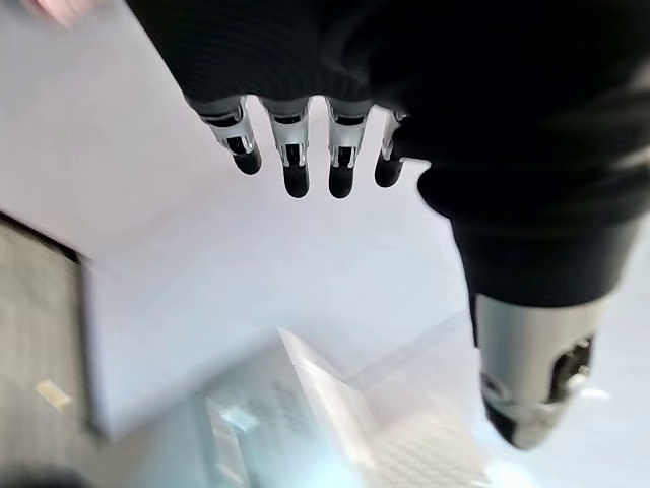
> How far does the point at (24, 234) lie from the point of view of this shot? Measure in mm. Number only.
1188
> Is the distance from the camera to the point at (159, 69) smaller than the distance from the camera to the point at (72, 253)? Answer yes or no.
yes
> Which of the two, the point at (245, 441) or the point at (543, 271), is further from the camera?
point at (245, 441)
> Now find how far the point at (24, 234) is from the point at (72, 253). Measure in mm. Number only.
164
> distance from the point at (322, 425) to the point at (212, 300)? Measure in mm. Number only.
796
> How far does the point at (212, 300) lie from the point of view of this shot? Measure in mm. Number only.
1041
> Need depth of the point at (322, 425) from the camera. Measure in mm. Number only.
343
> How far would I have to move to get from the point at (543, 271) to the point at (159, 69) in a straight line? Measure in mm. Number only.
1274
